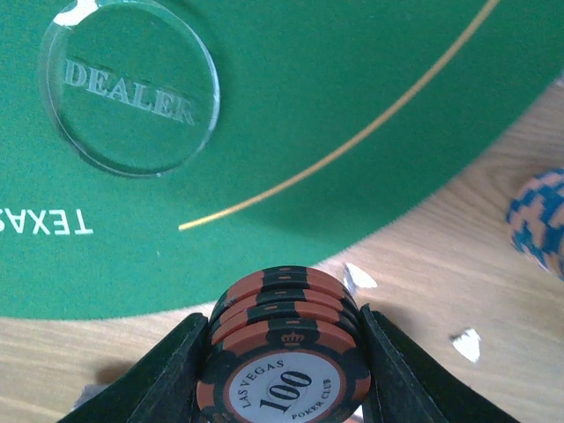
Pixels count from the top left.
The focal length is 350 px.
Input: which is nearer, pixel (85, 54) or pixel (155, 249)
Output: pixel (85, 54)
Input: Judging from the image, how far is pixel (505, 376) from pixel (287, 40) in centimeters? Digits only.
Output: 18.4
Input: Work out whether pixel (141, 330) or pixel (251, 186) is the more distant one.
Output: pixel (141, 330)
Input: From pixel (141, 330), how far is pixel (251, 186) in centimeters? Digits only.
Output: 8.8
